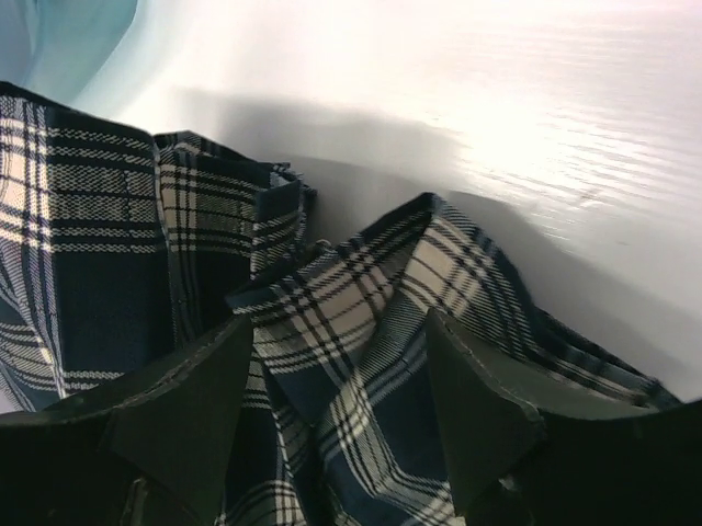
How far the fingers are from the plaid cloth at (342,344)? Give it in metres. 0.023 metres
